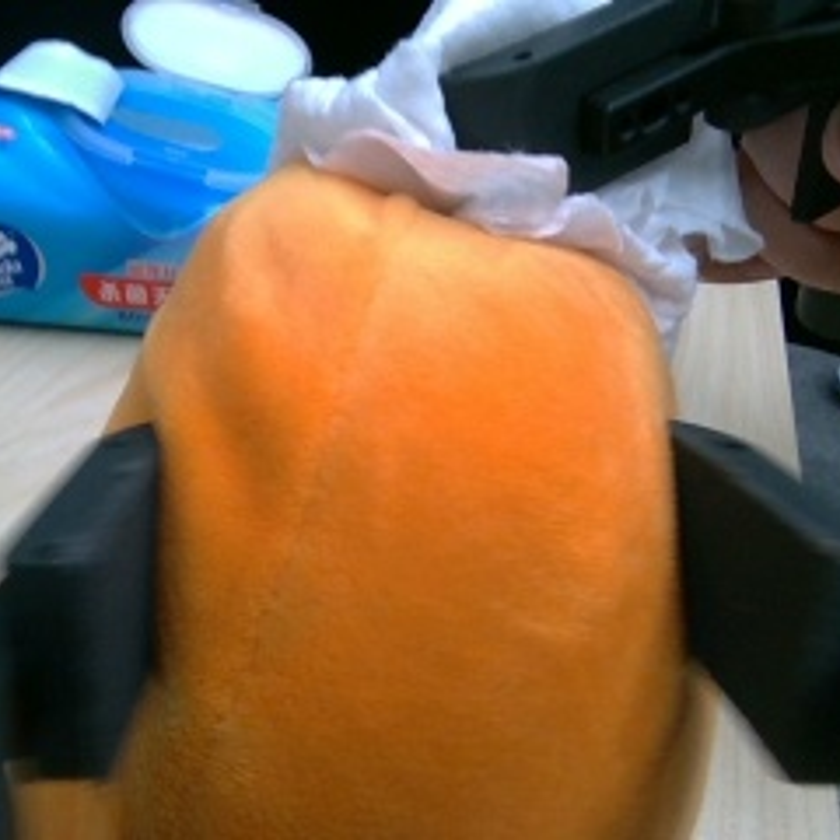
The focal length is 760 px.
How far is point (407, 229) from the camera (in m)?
0.087
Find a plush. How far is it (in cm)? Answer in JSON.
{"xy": [425, 680], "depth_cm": 6.6}
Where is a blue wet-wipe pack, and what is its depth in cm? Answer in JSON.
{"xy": [75, 162], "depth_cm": 27.1}
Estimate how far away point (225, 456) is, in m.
0.077
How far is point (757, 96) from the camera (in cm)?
11.4
